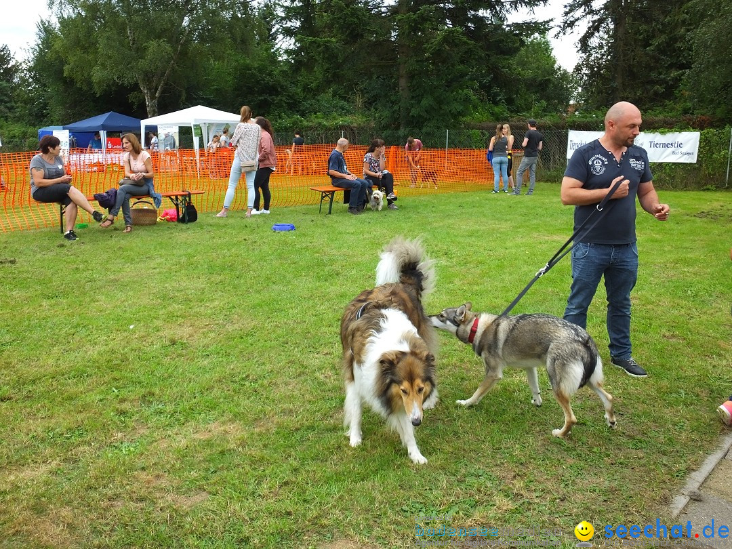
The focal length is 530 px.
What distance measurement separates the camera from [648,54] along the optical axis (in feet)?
88.1

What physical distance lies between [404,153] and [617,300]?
1459 cm

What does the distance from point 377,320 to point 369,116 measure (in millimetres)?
25678

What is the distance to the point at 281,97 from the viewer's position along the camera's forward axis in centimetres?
3634

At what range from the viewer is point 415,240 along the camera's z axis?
428 centimetres

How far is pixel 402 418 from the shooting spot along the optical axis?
10.1 ft

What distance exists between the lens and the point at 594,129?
21.0 m

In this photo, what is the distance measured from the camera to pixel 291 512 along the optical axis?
265 cm

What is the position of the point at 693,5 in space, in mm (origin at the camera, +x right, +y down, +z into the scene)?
(11756, -9641, 19172)

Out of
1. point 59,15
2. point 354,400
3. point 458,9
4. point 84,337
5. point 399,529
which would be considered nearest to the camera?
point 399,529

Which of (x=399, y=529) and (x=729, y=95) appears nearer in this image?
(x=399, y=529)

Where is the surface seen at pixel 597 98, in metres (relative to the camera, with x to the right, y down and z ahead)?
(12.51, -9.50, 28.88)

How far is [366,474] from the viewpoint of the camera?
2973 millimetres

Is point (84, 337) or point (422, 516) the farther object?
point (84, 337)

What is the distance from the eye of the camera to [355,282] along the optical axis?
650cm

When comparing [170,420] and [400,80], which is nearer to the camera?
[170,420]

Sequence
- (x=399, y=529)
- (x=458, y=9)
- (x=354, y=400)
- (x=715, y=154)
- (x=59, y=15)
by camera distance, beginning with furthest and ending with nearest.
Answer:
(x=59, y=15) > (x=458, y=9) > (x=715, y=154) > (x=354, y=400) > (x=399, y=529)

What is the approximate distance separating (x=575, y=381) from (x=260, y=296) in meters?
3.74

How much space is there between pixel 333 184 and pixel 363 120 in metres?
15.8

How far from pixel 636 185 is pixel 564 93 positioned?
3428 cm

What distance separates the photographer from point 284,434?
11.1 feet

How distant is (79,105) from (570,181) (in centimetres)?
4586

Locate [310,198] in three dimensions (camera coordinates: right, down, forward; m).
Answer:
(-1.50, -2.03, 14.37)
